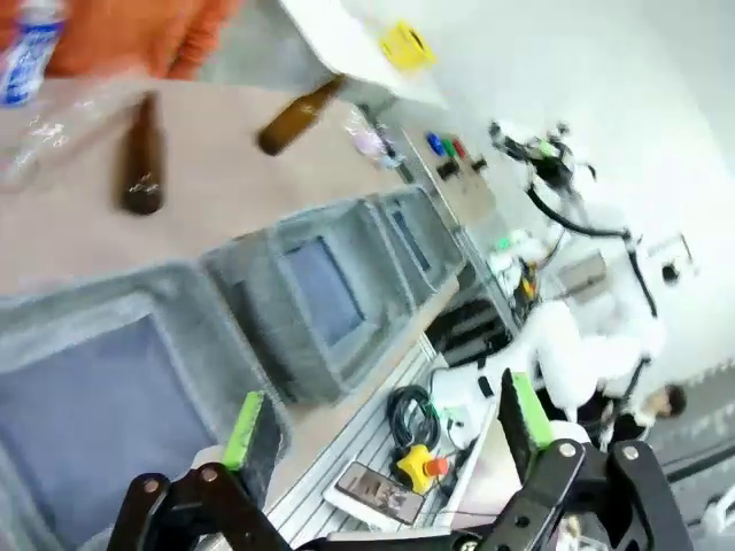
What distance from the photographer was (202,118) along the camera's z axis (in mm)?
597

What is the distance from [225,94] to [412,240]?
0.549 metres

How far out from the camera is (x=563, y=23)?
268.1 cm

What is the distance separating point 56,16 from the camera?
27.9 centimetres

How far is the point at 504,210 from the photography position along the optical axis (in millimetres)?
3379

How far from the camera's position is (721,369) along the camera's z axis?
2.838 m

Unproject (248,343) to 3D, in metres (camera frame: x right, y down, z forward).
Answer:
(-0.140, 0.072, 0.471)

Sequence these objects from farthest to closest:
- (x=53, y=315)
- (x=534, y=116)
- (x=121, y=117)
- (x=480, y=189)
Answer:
(x=534, y=116) → (x=480, y=189) → (x=121, y=117) → (x=53, y=315)

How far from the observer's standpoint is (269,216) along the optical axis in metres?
0.629

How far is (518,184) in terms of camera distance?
10.726 ft

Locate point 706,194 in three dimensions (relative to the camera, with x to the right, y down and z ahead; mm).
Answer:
(2791, -722, 2564)

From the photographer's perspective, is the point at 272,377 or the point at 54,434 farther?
the point at 272,377

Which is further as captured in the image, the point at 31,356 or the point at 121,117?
the point at 121,117

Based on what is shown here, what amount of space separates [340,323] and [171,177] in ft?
1.088

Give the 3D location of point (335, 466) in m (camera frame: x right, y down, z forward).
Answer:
(-0.058, 0.330, 0.694)

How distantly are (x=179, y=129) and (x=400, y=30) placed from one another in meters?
1.875

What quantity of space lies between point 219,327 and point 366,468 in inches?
17.51

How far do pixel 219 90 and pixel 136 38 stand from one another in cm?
19.7

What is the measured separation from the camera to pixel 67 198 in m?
0.364

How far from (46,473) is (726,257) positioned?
13.467ft

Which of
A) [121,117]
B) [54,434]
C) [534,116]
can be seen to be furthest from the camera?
[534,116]

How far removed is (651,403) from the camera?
2193 millimetres

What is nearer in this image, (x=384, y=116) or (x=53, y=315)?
(x=53, y=315)
